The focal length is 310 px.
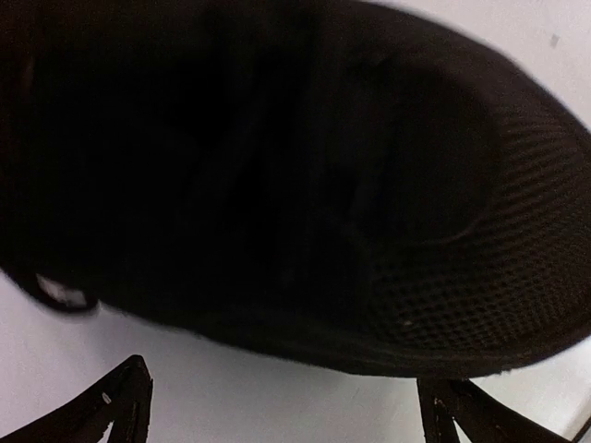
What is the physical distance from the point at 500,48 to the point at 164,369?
0.211m

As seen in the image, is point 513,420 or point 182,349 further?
point 182,349

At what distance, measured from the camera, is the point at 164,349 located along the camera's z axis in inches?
4.82

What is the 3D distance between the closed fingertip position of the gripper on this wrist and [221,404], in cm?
4.9

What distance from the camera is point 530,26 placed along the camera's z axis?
10.4cm

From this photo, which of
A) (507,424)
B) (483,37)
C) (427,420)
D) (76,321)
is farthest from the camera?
(76,321)

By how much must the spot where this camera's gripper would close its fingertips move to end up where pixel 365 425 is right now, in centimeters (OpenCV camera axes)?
(3.2, 3.6, 1.6)

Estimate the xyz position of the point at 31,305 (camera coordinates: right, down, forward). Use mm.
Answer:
(-148, 52, 136)

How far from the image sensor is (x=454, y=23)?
0.110m

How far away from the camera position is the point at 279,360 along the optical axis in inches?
4.55

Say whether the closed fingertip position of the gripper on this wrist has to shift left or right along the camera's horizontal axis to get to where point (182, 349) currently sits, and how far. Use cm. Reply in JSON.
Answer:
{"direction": "left", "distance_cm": 4.5}

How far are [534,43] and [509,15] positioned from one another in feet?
0.061

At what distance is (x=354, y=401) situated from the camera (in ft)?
0.364

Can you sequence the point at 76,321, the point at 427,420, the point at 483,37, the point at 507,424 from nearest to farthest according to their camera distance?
1. the point at 507,424
2. the point at 427,420
3. the point at 483,37
4. the point at 76,321

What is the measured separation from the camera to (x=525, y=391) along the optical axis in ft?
0.327

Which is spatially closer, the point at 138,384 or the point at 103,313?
the point at 138,384

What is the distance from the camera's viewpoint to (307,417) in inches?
4.45

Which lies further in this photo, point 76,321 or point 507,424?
point 76,321

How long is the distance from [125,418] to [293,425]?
7.0 cm

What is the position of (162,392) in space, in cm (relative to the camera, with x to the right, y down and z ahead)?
(-5.8, 8.2, 12.2)

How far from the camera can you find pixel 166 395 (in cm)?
12.2

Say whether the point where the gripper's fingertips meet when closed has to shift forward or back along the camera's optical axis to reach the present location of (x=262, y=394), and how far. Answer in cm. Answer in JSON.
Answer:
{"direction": "forward", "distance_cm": 2.2}

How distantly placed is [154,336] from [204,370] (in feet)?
0.088

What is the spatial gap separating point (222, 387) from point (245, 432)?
0.025m

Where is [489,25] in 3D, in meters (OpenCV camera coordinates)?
(0.095, -0.089, 0.107)

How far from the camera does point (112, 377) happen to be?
0.241ft
